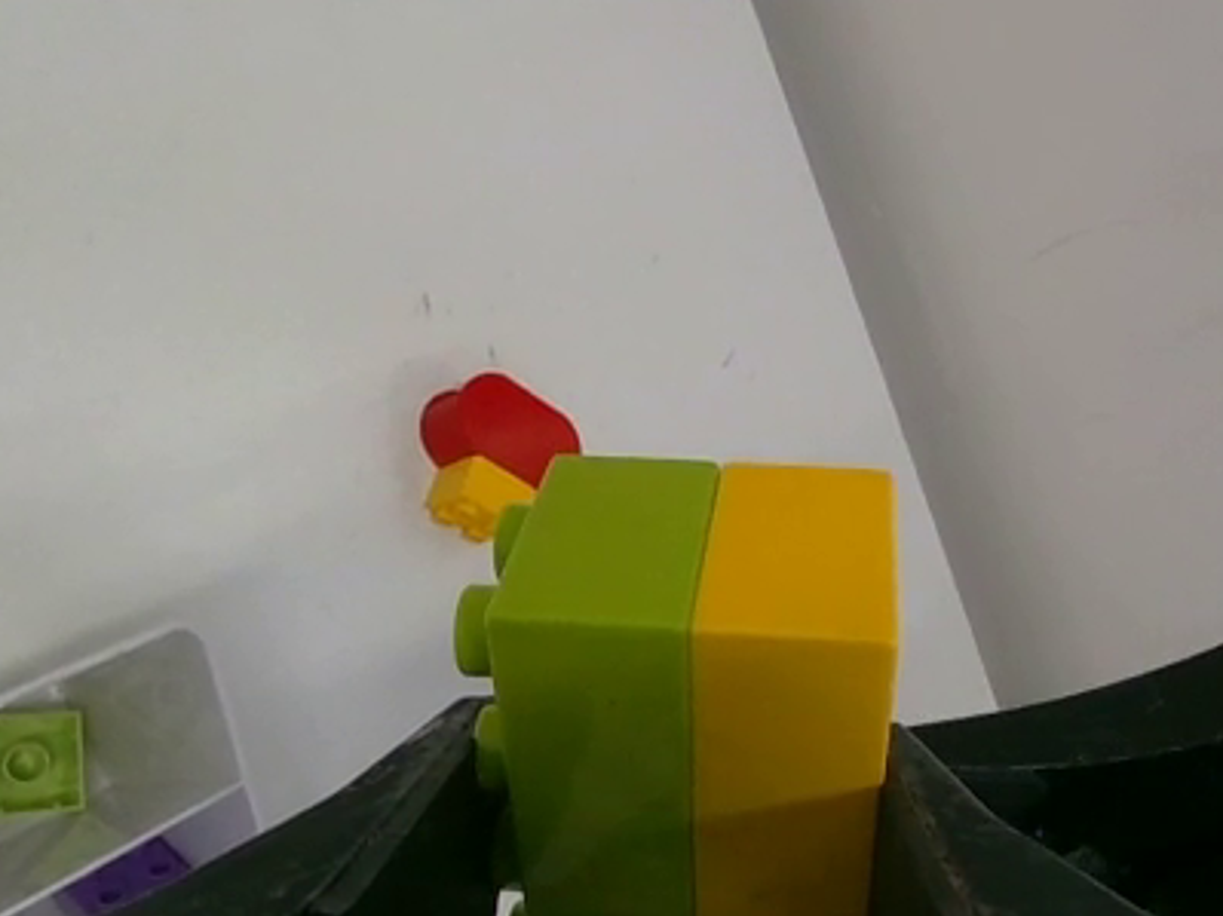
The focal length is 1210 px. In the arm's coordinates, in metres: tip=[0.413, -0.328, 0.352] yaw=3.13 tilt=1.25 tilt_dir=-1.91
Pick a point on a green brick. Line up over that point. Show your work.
Green brick: pixel (580, 638)
Going straight down, the gripper lands at: (14, 819)
Gap right in the picture ≈ -0.032 m (as if seen from straight overhead; perspective puts the point's pixel right of the landing spot)
Gap up in the picture ≈ 0.005 m
Picture right, in the arm's axes = (cos(yaw), sin(yaw)) = (cos(3.13), sin(3.13)) = (-1.000, 0.012)
Picture up, in the arm's axes = (-sin(yaw), cos(yaw)) = (-0.012, -1.000)
Move = gap right × picture right + gap up × picture up = -0.032 × (-1.000, 0.012) + 0.005 × (-0.012, -1.000) = (0.032, -0.005) m
New position = tip + move = (0.413, -0.328) + (0.032, -0.005) = (0.445, -0.333) m
Distance to move = √(0.032² + (-0.005)²) = 0.032 m
Lined up already (within 0.02 m)? 0.032 ≥ 0.02, so no
